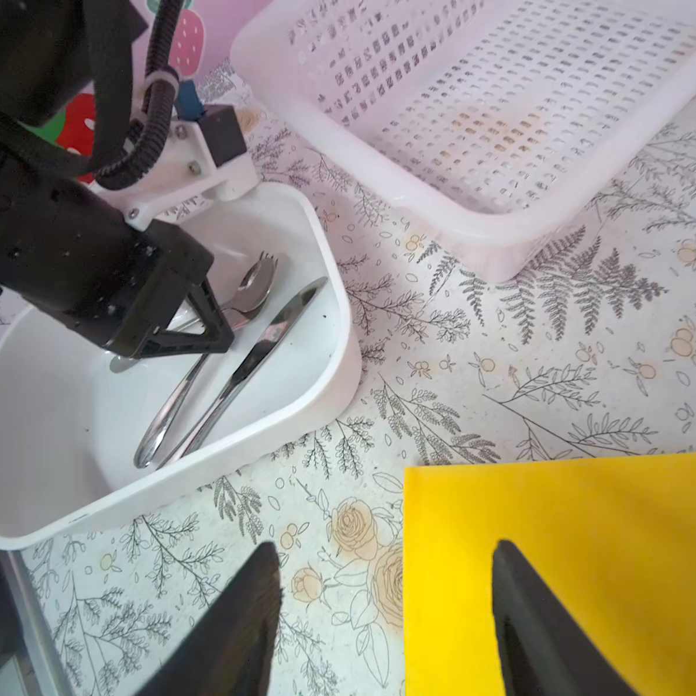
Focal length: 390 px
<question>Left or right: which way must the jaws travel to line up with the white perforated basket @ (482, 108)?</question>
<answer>right</answer>
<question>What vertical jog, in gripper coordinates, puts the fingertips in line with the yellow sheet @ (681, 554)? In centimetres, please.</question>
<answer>down 8.3 cm</answer>
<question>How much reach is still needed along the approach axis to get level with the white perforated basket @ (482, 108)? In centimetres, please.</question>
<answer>approximately 31.6 cm</answer>
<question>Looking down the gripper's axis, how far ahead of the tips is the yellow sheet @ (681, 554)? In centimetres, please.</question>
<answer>approximately 6.3 cm</answer>
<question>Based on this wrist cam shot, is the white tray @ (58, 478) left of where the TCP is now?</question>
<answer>yes</answer>
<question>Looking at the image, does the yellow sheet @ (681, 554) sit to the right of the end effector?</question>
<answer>yes</answer>
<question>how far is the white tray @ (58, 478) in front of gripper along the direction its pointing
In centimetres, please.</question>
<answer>approximately 14.3 cm</answer>
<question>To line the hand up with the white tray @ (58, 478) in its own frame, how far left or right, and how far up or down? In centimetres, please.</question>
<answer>left 22.2 cm, down 11.3 cm</answer>
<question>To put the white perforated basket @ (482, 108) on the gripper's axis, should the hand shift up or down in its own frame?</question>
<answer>up</answer>
